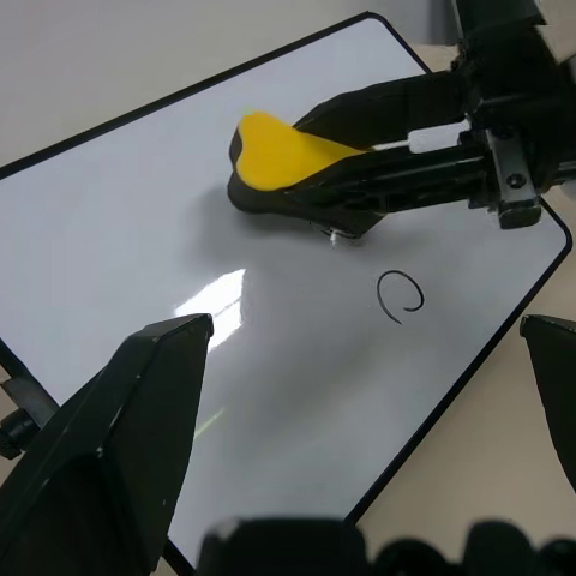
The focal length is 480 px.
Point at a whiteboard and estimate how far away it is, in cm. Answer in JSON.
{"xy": [118, 234], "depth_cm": 19.2}
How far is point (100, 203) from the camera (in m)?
0.194
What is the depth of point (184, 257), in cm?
20.0
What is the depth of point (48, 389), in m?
0.163
